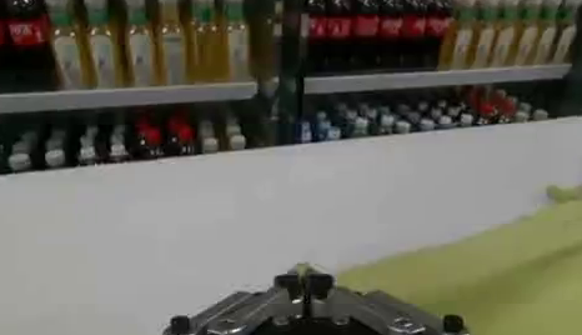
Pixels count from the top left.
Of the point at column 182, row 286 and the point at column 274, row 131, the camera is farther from the point at column 274, row 131.
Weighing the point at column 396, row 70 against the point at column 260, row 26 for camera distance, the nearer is the point at column 260, row 26.
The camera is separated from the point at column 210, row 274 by 12.2 inches.
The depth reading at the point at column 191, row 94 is 37.5 inches.
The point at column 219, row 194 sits 16.3 inches from the camera.
